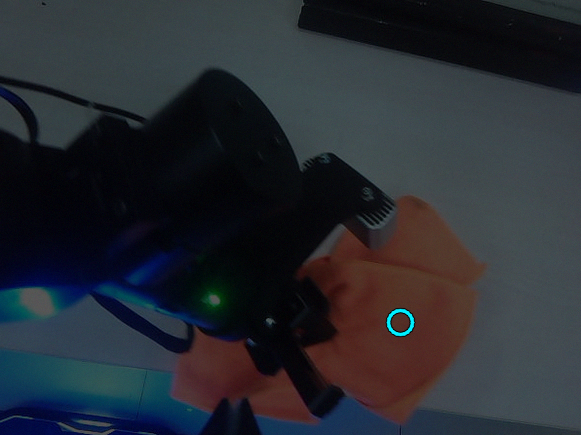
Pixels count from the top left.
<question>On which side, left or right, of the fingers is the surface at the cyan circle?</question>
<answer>right</answer>
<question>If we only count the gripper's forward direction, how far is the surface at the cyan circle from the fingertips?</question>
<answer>0.171 m</answer>
